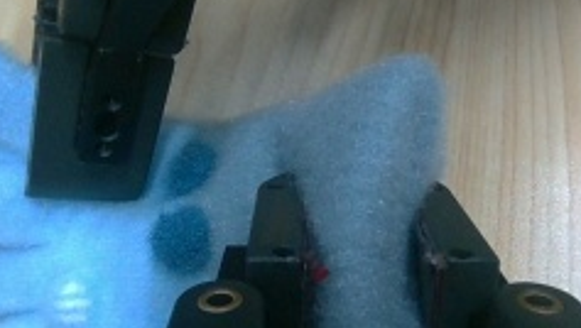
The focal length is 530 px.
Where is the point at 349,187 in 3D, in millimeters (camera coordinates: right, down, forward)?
(10, 4, 87)

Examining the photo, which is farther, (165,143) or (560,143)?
(560,143)

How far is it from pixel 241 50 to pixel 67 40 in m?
0.092

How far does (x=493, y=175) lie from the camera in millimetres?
140

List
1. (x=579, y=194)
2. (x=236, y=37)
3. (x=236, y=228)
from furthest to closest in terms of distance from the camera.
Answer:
(x=236, y=37) > (x=579, y=194) > (x=236, y=228)

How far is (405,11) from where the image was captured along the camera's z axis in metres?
0.171

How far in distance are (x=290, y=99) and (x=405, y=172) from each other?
83mm

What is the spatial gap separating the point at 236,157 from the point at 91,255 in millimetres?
34

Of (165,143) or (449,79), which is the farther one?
(449,79)

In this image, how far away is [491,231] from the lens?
13.4cm

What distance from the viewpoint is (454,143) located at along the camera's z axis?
14.7 cm

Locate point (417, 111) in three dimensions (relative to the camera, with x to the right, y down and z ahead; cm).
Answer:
(2.3, -0.9, 9.7)

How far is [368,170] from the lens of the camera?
0.288 feet

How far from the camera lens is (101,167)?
11.1 cm

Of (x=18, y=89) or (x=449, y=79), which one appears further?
(x=449, y=79)

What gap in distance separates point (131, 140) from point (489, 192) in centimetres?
9.0

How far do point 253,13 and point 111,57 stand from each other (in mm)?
100

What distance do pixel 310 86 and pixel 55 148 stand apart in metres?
0.084

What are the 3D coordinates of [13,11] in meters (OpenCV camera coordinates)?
(-0.112, -0.062, 0.221)

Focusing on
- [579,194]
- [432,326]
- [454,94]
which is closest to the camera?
[432,326]

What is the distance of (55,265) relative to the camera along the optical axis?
0.344 feet

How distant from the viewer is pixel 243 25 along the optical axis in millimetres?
186

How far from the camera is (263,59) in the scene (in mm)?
177
